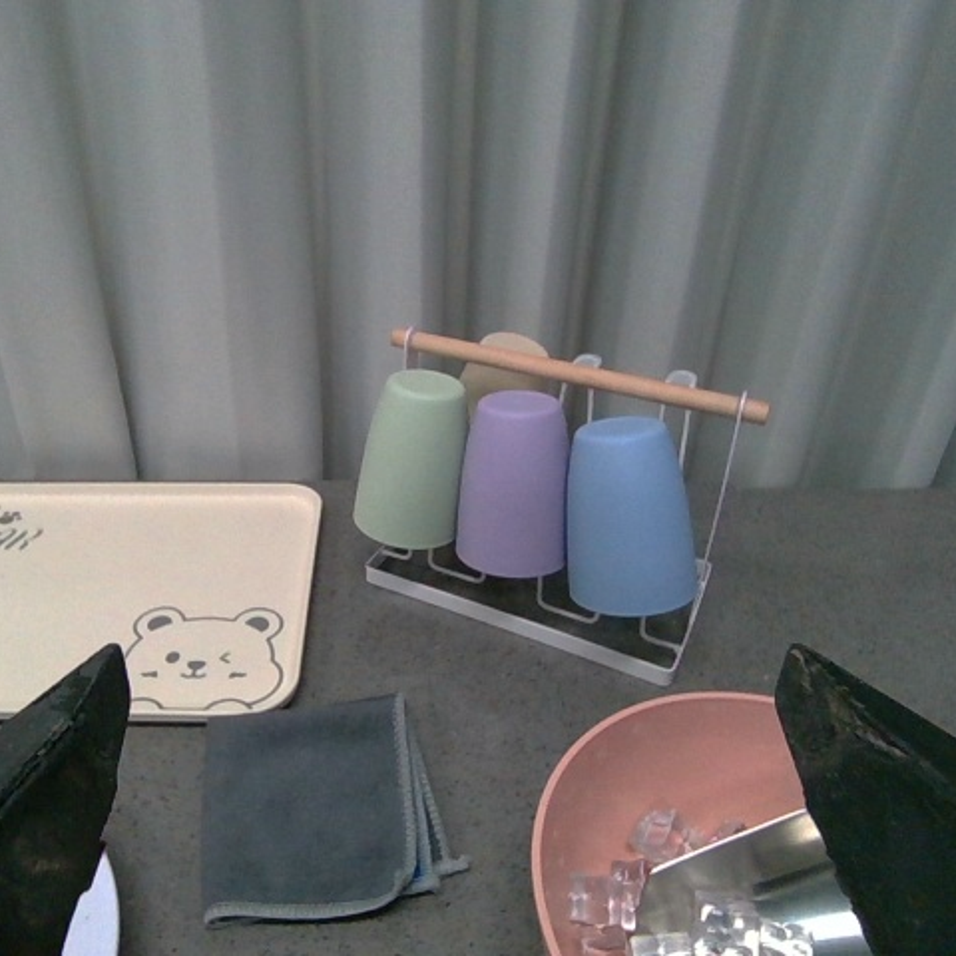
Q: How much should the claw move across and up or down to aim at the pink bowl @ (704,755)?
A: right 15.1 centimetres, down 23.1 centimetres
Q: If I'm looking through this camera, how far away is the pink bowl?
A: about 37.8 centimetres
